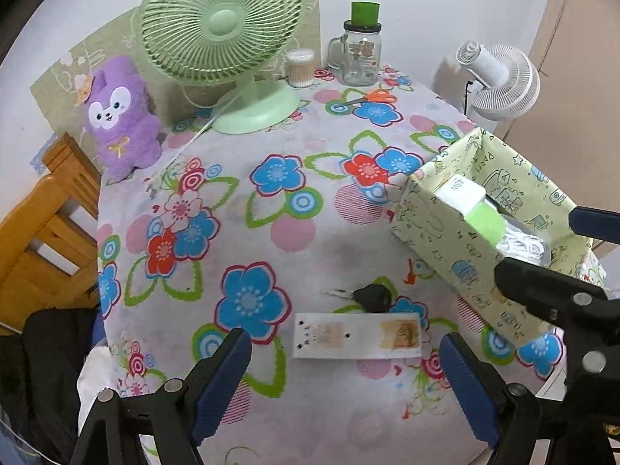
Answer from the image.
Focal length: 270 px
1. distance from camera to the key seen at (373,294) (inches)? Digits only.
10.7
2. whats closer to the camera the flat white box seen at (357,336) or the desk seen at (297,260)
flat white box
